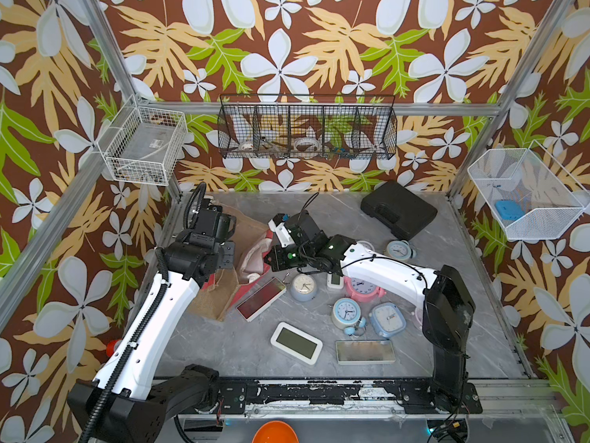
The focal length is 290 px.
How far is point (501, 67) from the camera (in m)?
0.869
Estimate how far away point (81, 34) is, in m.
0.720
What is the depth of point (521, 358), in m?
0.852
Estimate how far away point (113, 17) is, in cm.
76.1
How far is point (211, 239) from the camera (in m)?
0.549
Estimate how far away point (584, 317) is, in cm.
67.2
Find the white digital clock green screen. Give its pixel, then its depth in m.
(300, 345), 0.799 m
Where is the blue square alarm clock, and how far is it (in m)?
(387, 320), 0.857 m
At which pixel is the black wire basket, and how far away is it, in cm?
(364, 126), 98.3 cm
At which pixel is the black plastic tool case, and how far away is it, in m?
(401, 211), 1.090 m
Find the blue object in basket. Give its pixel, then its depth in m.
(509, 210), 0.819 m
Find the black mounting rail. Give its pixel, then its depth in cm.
(232, 396), 75.2 cm
